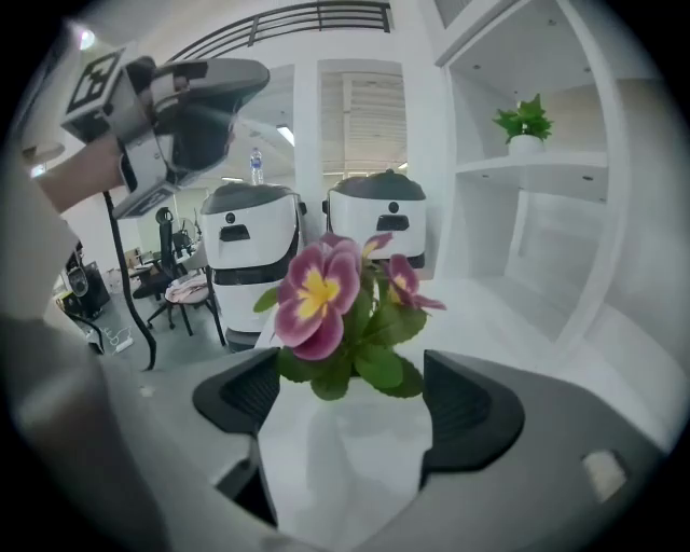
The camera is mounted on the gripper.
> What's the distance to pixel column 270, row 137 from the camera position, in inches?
96.6 inches.
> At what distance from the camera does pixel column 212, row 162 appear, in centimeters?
11.8 centimeters.
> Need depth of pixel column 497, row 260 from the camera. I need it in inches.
12.5 inches.
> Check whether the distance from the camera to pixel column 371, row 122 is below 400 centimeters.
Yes.
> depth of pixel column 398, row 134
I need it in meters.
2.881 meters.
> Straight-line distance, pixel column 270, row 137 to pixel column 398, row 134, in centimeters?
270.5 centimeters.
